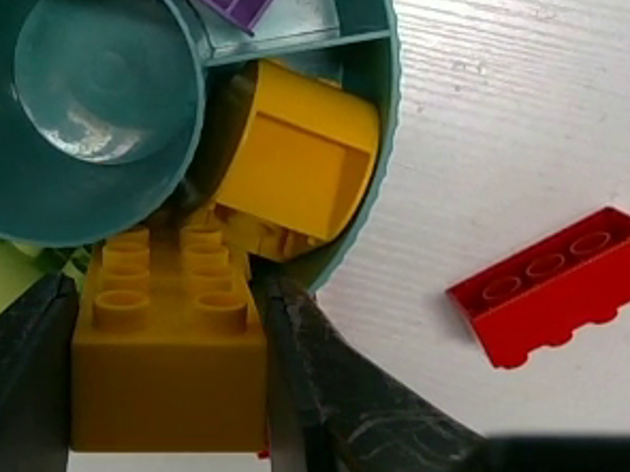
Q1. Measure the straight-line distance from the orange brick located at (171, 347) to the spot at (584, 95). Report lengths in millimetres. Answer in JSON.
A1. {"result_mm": 210}

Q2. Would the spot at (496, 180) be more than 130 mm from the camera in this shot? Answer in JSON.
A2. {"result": true}

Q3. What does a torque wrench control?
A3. How tightly a fastener is turned

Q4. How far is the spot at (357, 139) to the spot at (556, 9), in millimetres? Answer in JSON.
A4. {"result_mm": 125}

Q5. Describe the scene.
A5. A gripper with dark fingers holds a studded toy brick at the edge of a teal container with compartments. Other toy pieces are inside the container, including a yellow curved one. A red brick lies on its side on the pale surface to the right.

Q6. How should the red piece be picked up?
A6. Close the fingers gently across its narrow width, near the middle, so it doesn't twist or slip.

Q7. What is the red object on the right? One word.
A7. Brick

